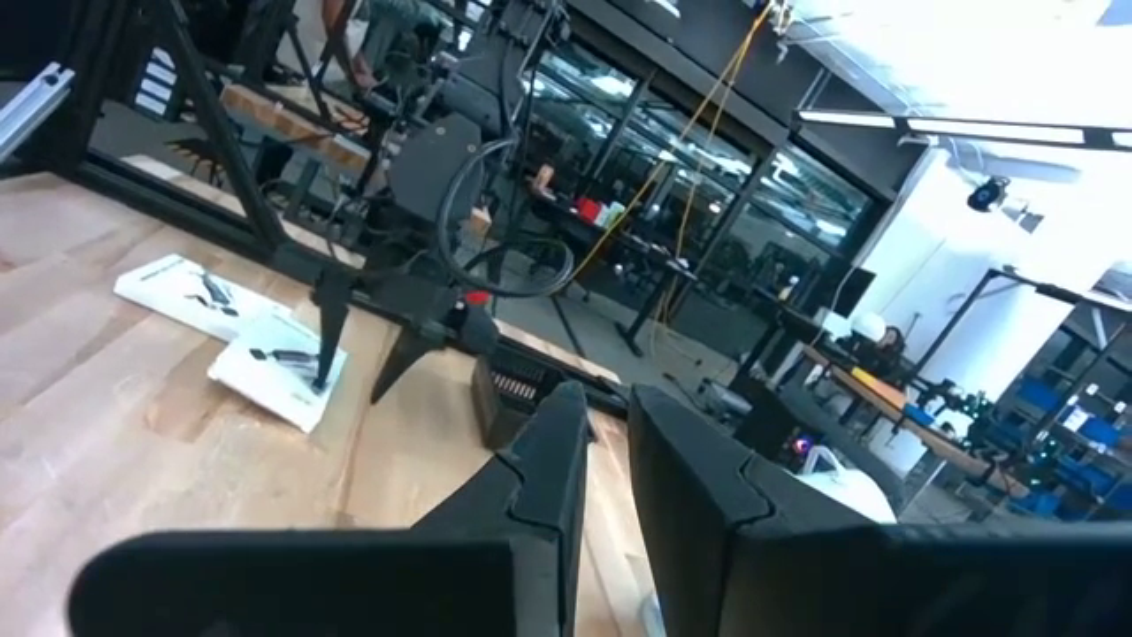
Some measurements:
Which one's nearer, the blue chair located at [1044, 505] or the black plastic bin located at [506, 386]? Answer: black plastic bin
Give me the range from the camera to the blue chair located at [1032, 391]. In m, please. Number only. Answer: 3.386
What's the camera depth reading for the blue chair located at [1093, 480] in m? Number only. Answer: 3.006
